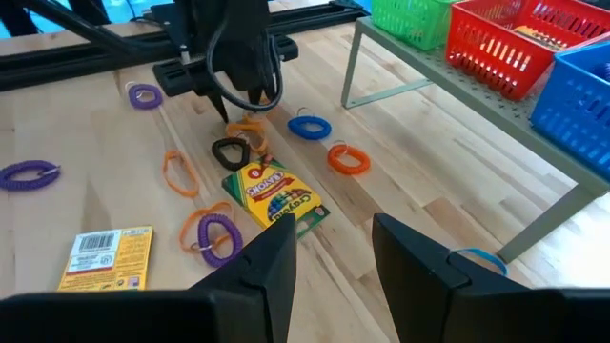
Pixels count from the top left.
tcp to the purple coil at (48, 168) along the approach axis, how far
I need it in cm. Around 23.9 cm to go.
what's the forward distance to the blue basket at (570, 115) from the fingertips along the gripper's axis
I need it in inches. Looks like 5.2 in.
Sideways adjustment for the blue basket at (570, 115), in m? 0.184 m right, roughly.
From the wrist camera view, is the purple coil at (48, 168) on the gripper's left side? Yep.
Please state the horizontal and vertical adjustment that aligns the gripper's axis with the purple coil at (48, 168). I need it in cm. The gripper should go 32.1 cm left and 6.8 cm down.
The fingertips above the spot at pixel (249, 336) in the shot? Yep.
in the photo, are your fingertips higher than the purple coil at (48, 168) Nope.
